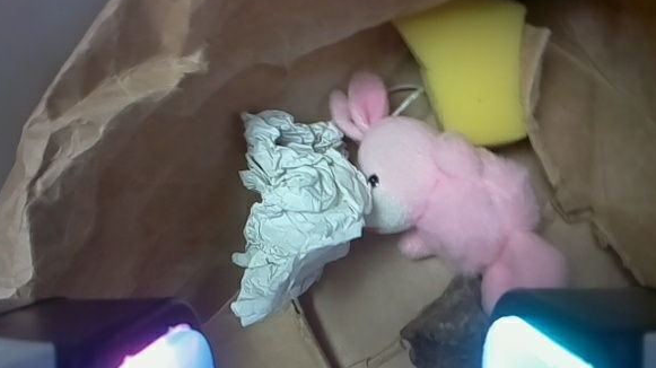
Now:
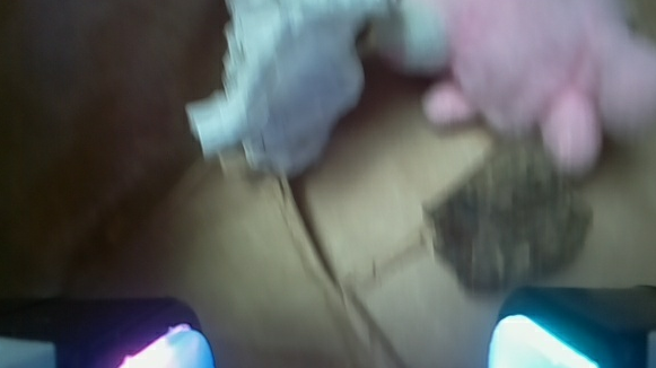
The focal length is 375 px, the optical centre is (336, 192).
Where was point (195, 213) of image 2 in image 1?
[228, 318]
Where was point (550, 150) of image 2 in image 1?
[483, 305]
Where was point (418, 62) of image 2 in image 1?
[390, 230]
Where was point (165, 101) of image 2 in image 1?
[196, 233]
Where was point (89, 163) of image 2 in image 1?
[144, 292]
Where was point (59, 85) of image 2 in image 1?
[121, 254]
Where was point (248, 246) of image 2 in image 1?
[272, 346]
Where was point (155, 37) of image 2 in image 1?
[186, 196]
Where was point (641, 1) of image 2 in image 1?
[571, 150]
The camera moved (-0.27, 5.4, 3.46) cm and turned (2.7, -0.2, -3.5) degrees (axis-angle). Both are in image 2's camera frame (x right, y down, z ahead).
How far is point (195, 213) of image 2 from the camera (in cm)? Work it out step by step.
In image 1: (228, 318)
Lens distortion: small
Corrected for the turn = (228, 318) rotated by (-2.7, 0.2, 3.5) degrees = (219, 331)
Disparity in y = 331 - 213 = 118 px
Pixels from centre = 331 - 192 = 139 px
Depth = (focal length * move down - pixels from centre * move ahead) / disparity = (375 * 5.4 - 139 * 3.46) / 118 = (2025 - 480.94) / 118 = 1544.06 / 118 = 13.1 cm
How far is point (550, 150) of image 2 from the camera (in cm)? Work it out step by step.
In image 1: (483, 305)
Lens distortion: small
Corrected for the turn = (483, 305) rotated by (-2.7, 0.2, 3.5) degrees = (479, 334)
Disparity in y = 334 - 150 = 184 px
Pixels from centre = 334 - 192 = 142 px
Depth = (focal length * move down - pixels from centre * move ahead) / disparity = (375 * 5.4 - 142 * 3.46) / 184 = (2025 - 491.32) / 184 = 1533.68 / 184 = 8.3 cm
